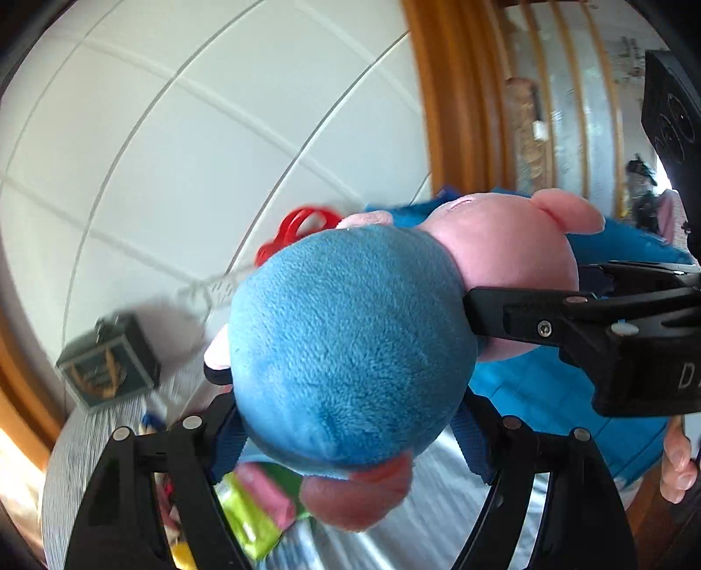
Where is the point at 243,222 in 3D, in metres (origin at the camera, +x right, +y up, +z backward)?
(-0.261, 0.181, -0.612)

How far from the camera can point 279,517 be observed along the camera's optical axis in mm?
242

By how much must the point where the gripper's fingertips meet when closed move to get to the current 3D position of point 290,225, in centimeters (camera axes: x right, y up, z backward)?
(-12.8, 18.9, -43.9)

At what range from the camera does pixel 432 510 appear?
0.816ft

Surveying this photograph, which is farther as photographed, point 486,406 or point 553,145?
point 553,145

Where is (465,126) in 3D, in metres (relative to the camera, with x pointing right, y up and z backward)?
(0.381, 0.554, -0.692)

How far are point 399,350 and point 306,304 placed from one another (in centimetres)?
2.8

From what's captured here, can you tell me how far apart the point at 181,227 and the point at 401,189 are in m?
0.657

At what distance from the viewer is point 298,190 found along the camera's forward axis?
65.5cm

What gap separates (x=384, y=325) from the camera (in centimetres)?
7.1

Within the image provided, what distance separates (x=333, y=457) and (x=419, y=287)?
56 mm

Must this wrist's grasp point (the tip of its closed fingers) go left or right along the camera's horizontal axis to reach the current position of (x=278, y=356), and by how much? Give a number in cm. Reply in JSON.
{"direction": "left", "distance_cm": 1.9}

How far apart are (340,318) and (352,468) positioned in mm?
43

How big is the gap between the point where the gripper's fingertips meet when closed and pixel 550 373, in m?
0.212

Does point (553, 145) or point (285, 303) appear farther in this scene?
point (553, 145)

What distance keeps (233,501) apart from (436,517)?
0.263 m

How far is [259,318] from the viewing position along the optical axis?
7.4cm

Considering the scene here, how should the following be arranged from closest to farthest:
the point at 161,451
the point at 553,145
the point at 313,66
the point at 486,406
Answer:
the point at 161,451, the point at 486,406, the point at 313,66, the point at 553,145

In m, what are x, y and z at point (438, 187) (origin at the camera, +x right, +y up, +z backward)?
(0.286, 0.347, -0.780)

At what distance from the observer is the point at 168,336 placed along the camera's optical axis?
23.27 inches

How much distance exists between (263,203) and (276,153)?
0.135m

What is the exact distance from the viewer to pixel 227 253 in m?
0.616

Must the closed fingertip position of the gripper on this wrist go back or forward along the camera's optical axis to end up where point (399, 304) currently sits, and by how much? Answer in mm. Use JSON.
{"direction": "back", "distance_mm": 55}

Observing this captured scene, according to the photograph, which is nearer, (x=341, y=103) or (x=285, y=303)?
(x=285, y=303)

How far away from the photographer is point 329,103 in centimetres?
59.8

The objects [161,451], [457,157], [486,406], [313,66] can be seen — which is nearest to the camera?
[161,451]

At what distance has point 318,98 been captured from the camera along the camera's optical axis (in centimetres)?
57.9
